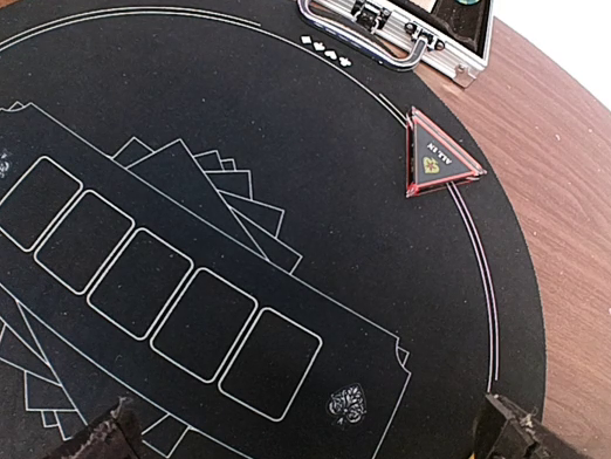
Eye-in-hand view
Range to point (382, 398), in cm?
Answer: 18.2 centimetres.
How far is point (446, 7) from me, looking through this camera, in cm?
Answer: 33.8 centimetres.
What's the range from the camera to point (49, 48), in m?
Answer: 0.203 metres.
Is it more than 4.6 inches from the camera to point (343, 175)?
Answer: Yep.
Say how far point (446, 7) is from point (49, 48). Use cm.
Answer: 35.3 centimetres.
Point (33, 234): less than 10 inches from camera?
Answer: Yep.
